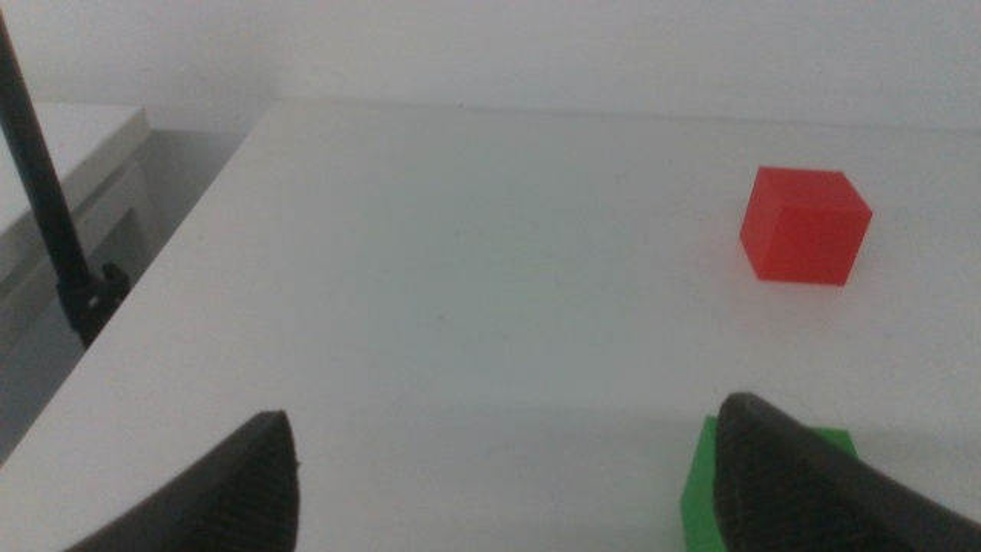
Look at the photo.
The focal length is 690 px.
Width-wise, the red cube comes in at 2.9 inches.
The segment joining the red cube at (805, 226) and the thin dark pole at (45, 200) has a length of 17.9 inches.
